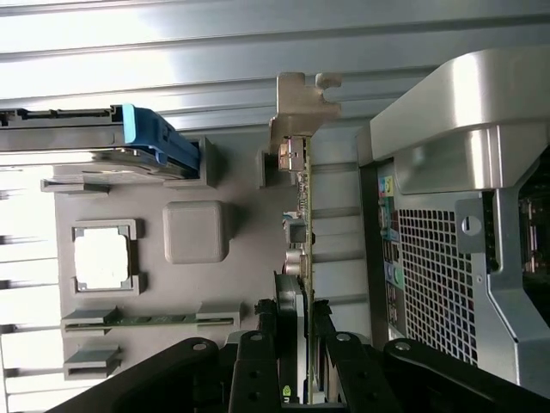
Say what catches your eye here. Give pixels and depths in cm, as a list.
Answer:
- silver bracket (302, 103): 12.6 cm

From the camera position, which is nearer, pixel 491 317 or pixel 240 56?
pixel 491 317

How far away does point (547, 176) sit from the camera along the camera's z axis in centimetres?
28.5

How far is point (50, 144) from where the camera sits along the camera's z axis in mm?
145

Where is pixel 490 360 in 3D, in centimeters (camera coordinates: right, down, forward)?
(9.9, 6.8, 15.3)

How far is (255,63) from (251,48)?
0.013 meters

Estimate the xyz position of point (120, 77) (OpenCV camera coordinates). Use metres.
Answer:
(-0.136, -0.118, 0.297)

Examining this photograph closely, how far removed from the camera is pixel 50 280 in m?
0.301

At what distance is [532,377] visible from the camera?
13.6cm

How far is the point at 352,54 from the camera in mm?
298

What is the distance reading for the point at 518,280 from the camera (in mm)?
151

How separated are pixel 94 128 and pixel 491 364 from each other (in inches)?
8.07

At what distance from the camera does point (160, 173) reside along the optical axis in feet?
0.698

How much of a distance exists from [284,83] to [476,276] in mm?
124

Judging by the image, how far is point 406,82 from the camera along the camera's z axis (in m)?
0.300

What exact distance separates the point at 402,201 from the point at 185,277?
190mm

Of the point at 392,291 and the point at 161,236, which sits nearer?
the point at 392,291
